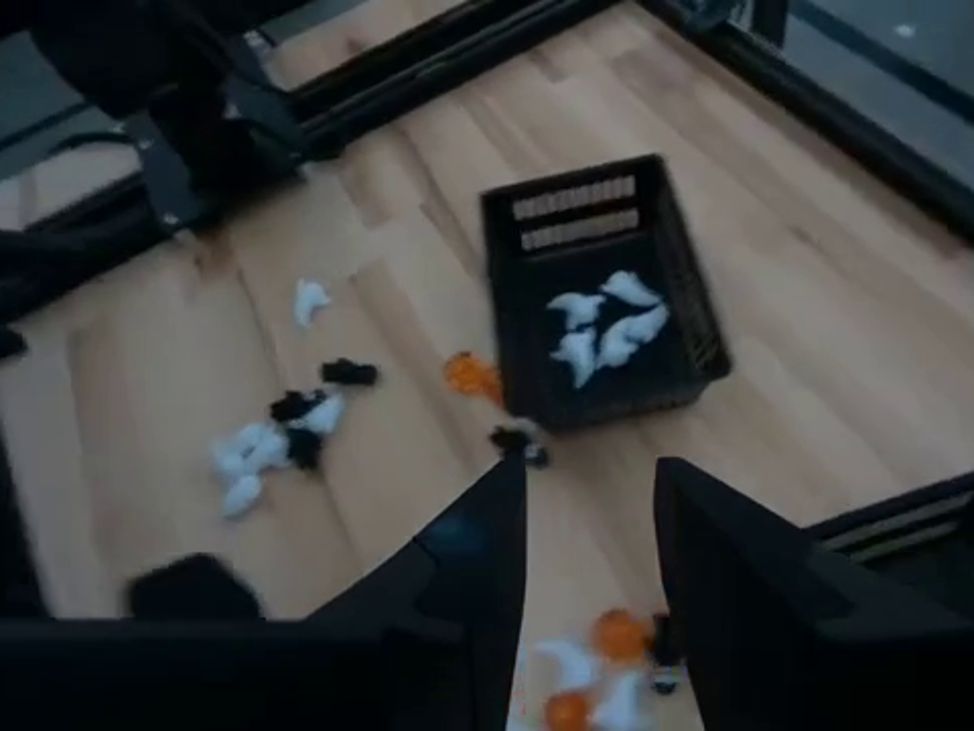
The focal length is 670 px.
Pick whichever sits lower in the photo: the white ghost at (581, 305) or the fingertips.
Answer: the fingertips
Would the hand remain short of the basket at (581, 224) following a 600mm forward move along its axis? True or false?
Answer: false
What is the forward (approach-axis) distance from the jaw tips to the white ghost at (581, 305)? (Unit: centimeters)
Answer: 29.1cm
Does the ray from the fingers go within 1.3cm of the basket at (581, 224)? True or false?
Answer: false
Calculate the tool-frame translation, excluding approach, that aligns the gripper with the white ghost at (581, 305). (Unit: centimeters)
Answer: right by 2.1cm, down by 5.0cm
